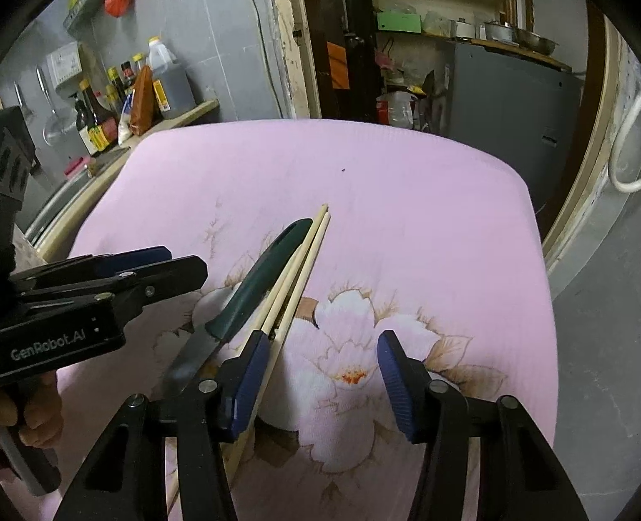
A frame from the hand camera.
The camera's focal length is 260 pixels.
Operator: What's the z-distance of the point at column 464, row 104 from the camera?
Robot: The range from the camera to the point at column 464, row 104 is 616 millimeters.
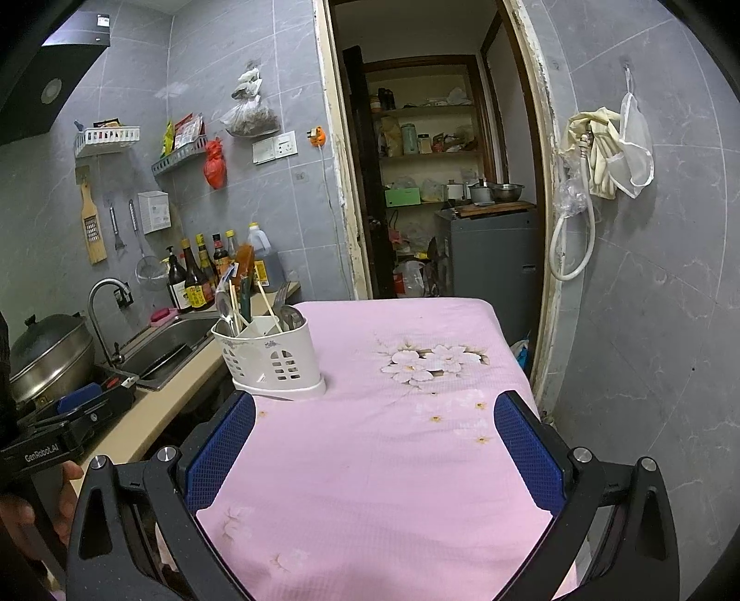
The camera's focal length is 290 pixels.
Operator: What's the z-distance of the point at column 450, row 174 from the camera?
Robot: The range from the camera to the point at column 450, row 174 is 1983 millimeters.
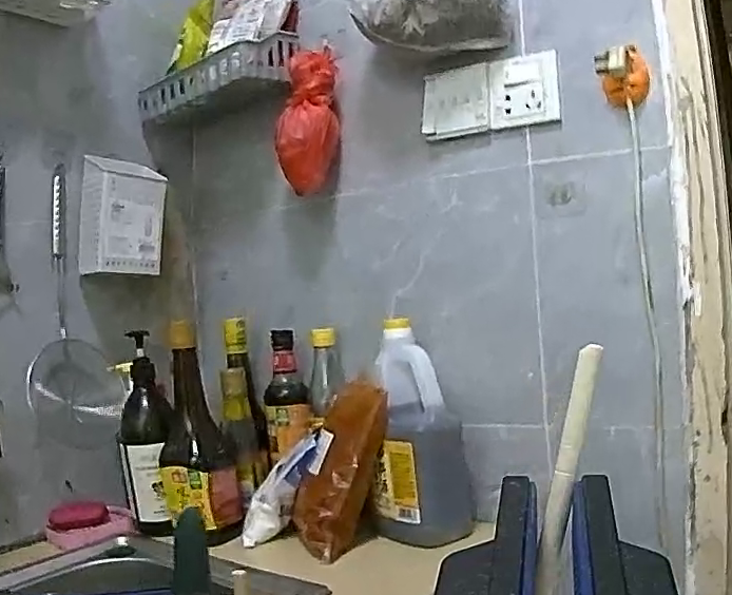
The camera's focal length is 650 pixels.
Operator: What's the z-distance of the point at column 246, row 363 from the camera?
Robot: The range from the camera to the point at column 246, row 363 is 918 millimeters.
